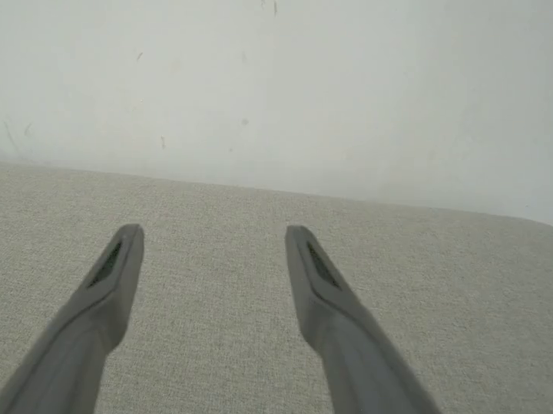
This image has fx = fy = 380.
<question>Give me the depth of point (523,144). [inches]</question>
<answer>22.2 inches</answer>
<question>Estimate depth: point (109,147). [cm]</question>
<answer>57.6 centimeters</answer>
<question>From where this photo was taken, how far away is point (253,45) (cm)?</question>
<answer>48.2 centimeters</answer>
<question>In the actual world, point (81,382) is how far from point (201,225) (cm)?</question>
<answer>31.7 centimeters</answer>
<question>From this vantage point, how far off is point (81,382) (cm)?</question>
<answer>6.5 centimeters</answer>
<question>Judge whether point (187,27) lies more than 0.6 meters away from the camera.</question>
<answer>no</answer>
